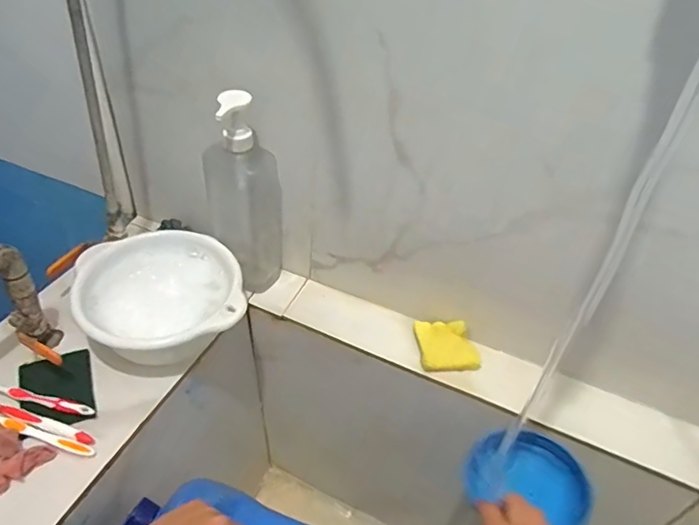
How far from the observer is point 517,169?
0.571m

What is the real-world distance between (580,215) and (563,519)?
1.013 ft

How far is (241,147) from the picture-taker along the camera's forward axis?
62.5 centimetres

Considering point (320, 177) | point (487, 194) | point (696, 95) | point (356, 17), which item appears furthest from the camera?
point (320, 177)

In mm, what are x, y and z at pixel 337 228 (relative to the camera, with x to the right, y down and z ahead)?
(-19, -46, 702)

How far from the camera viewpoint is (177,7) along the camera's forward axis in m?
0.620

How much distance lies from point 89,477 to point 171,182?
428 millimetres

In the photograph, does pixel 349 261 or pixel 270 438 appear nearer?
pixel 349 261

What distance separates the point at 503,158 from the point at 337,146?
0.631 ft

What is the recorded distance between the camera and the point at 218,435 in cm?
78.4

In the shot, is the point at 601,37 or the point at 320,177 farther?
the point at 320,177

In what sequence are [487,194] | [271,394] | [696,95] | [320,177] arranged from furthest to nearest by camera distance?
1. [271,394]
2. [320,177]
3. [487,194]
4. [696,95]

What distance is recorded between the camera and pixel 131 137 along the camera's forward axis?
2.578ft

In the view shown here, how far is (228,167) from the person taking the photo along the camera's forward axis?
2.195ft

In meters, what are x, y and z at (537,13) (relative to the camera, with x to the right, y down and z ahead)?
(0.173, -0.231, 0.495)

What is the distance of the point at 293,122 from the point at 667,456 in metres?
0.593

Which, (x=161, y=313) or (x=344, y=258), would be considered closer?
(x=161, y=313)

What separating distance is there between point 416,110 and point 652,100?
21.6 cm

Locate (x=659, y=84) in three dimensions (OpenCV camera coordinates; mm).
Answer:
(275, -159, 485)

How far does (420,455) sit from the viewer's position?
913mm

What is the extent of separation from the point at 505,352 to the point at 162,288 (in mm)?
448

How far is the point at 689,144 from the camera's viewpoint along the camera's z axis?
496mm

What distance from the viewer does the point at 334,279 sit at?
743 mm
